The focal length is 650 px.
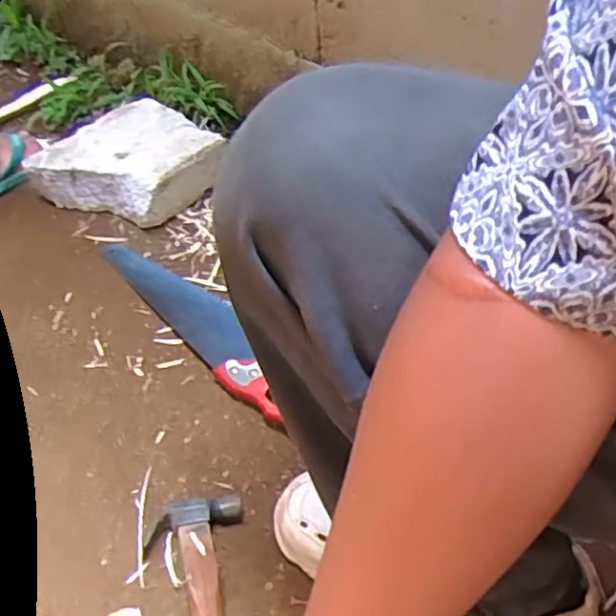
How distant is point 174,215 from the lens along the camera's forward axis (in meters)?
0.978

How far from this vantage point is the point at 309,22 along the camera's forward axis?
84.0 cm

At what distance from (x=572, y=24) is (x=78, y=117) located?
4.122 feet

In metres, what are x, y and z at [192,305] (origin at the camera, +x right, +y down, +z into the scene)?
(-0.151, -0.003, 0.842)

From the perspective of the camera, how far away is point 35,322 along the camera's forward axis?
2.754ft

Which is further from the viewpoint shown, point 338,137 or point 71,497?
point 71,497

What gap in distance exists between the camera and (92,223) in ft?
3.270

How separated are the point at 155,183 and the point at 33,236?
0.695 ft

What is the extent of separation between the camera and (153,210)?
94.5 centimetres

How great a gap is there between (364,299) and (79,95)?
1.224m

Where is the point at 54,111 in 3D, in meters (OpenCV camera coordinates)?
(-0.515, -0.400, 1.314)

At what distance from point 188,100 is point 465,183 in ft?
3.184

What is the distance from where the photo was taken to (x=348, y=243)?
0.268 metres

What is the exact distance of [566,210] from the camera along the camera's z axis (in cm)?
18.7

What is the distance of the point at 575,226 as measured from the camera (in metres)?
0.187

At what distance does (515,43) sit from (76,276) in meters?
0.638

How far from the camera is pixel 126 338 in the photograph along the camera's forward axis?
2.710ft

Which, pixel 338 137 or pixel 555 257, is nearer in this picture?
pixel 555 257

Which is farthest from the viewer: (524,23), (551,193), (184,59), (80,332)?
(184,59)

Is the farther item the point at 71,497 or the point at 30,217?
the point at 30,217

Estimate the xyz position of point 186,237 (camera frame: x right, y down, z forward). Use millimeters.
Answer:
(-180, -104, 955)

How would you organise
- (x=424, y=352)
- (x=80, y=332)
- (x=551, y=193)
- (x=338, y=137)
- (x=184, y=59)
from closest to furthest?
1. (x=551, y=193)
2. (x=424, y=352)
3. (x=338, y=137)
4. (x=80, y=332)
5. (x=184, y=59)

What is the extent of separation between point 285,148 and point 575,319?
0.438 feet
